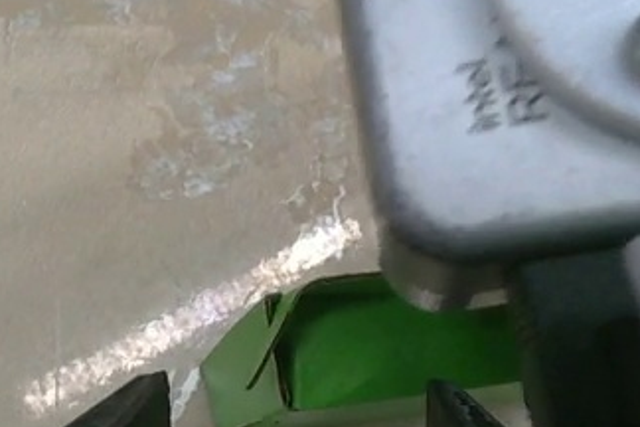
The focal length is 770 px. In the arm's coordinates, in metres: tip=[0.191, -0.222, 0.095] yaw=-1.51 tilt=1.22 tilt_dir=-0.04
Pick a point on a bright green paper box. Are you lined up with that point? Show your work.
Bright green paper box: pixel (332, 352)
Spot straight below the gripper: (296, 396)
Offset right in the picture ≈ 0.009 m
Offset up in the picture ≈ 0.010 m
Picture right, in the arm's axes = (cos(yaw), sin(yaw)) = (cos(-1.51), sin(-1.51)) = (0.061, -0.998)
Picture up, in the arm's axes = (-sin(yaw), cos(yaw)) = (0.998, 0.061)
Move = offset right × picture right + offset up × picture up = 0.009 × (0.061, -0.998) + 0.010 × (0.998, 0.061) = (0.011, -0.008) m
New position = tip + move = (0.191, -0.222) + (0.011, -0.008) = (0.202, -0.230) m
Distance to move = √(0.011² + (-0.008)²) = 0.014 m
Lined up (within 0.02 m)? 0.014 < 0.02, so yes
